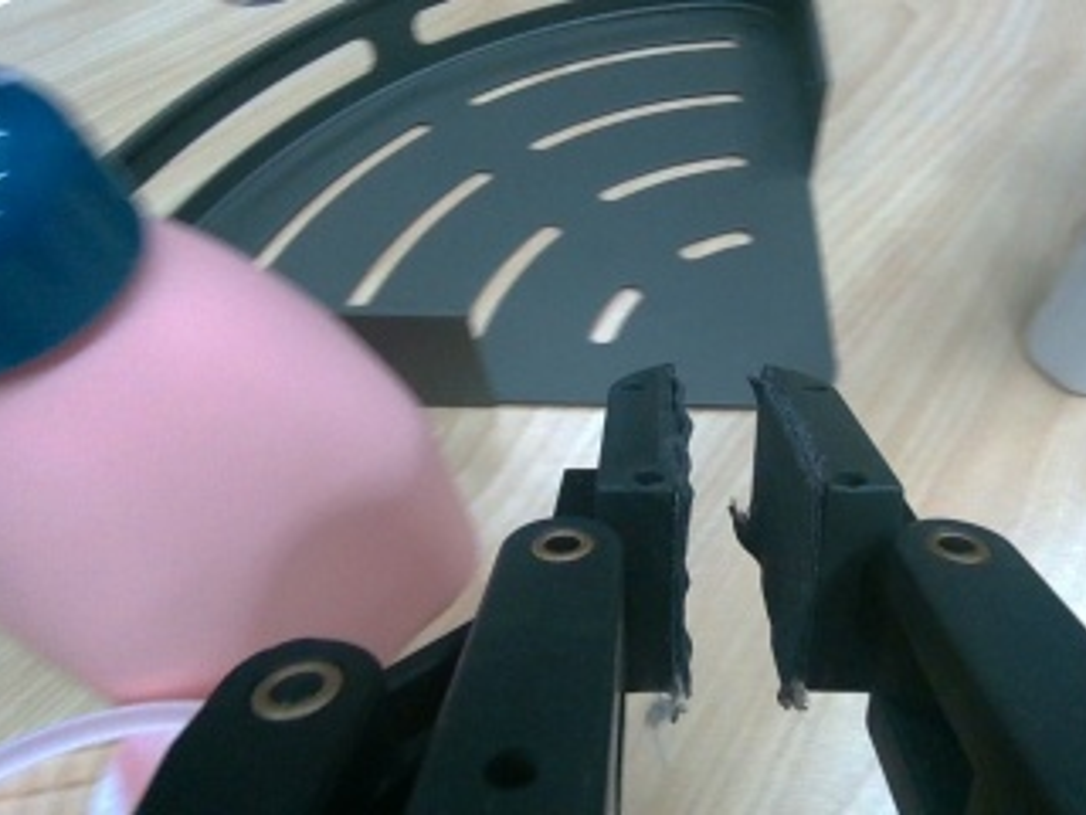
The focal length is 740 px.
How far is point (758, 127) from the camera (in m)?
0.286
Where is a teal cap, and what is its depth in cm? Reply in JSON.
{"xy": [15, 236], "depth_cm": 8.5}
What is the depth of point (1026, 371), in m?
0.221
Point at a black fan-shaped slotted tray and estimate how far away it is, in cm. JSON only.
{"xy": [609, 205], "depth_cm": 26.1}
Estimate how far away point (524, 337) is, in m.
0.228
